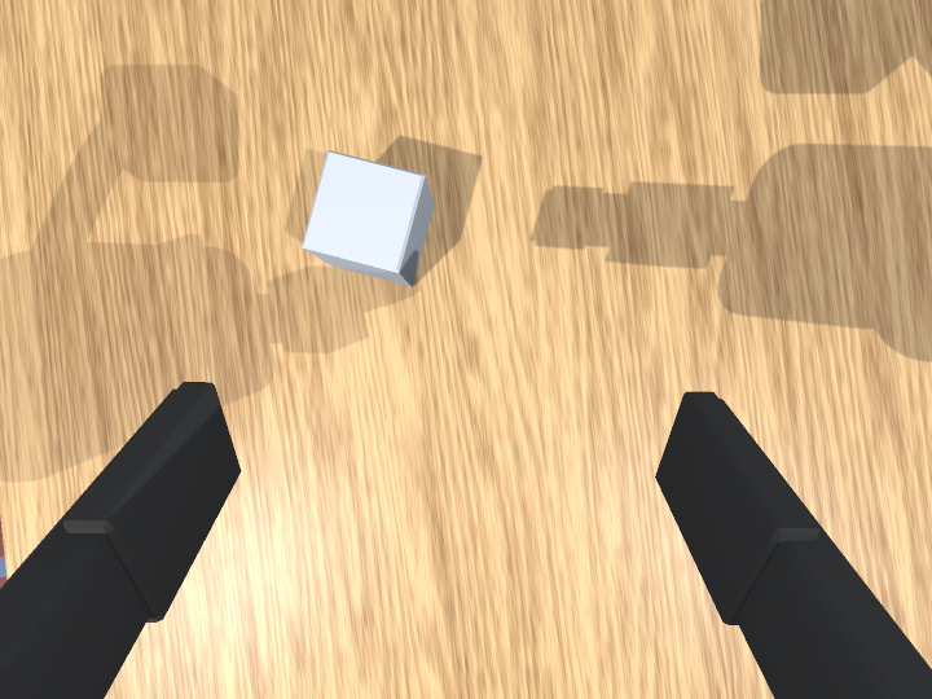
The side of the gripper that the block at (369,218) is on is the left.
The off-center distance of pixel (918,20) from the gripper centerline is 19.2 centimetres to the right.
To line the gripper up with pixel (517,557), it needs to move 2.4 centimetres to the right.
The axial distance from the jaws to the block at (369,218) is 10.3 centimetres.
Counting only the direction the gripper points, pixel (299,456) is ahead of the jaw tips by 8.6 centimetres.
